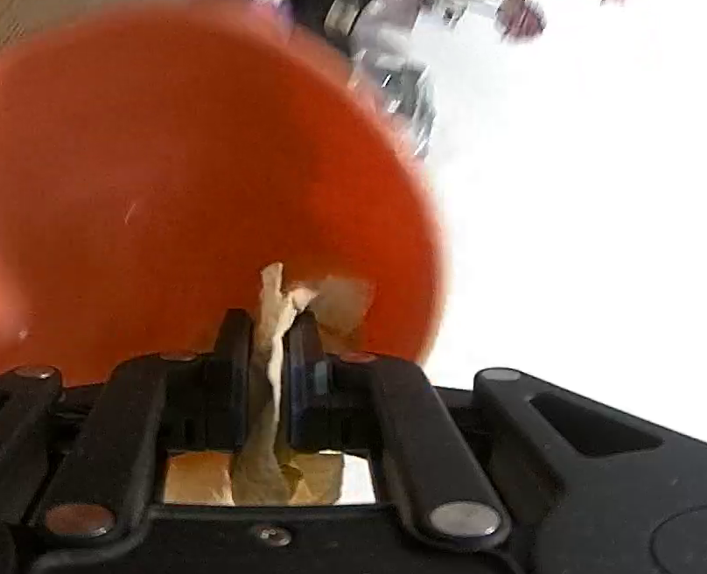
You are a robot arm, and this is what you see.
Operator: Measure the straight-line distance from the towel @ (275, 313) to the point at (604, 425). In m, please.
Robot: 0.063 m
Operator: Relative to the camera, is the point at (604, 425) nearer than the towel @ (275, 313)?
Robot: Yes
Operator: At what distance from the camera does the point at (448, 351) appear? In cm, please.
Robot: 80.9 cm
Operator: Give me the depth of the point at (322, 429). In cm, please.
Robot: 10.2 cm
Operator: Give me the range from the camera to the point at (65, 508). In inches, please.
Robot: 2.3 in
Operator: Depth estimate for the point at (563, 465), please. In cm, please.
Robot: 7.1 cm
